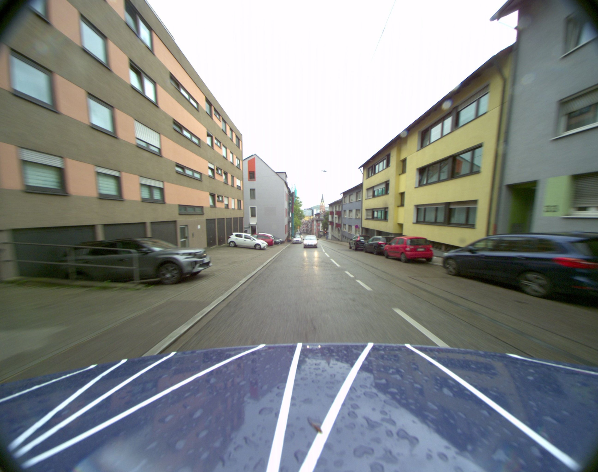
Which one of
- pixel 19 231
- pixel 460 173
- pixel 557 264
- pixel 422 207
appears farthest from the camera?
pixel 422 207

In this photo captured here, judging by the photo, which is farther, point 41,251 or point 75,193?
point 75,193

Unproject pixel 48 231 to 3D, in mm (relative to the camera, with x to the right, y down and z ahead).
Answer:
(-8112, -206, 6778)

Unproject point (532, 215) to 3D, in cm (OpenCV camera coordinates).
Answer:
(1000, -99, 904)

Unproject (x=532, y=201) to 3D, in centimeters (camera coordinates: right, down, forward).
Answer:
(997, -160, 902)

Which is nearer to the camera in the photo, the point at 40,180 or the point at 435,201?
the point at 40,180

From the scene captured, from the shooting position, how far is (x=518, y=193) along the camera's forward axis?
9.04 meters

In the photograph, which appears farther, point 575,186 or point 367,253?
point 367,253

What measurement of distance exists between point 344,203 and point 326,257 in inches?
1253

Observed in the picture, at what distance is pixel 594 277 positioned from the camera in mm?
4401

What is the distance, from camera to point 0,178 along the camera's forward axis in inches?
222

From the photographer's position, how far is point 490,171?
9.73m

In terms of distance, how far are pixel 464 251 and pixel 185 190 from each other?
1611 cm

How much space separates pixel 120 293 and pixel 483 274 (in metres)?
10.6

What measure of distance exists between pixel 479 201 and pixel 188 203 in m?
17.6

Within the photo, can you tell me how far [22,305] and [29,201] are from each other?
3517 mm

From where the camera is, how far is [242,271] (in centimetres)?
949

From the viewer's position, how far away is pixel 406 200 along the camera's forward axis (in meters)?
17.7

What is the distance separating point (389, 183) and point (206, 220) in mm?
17740

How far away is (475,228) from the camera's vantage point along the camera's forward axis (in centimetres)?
1063

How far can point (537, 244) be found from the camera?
17.4 ft

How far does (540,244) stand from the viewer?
17.1 ft

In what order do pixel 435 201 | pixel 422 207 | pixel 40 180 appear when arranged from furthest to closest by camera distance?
pixel 422 207 → pixel 435 201 → pixel 40 180
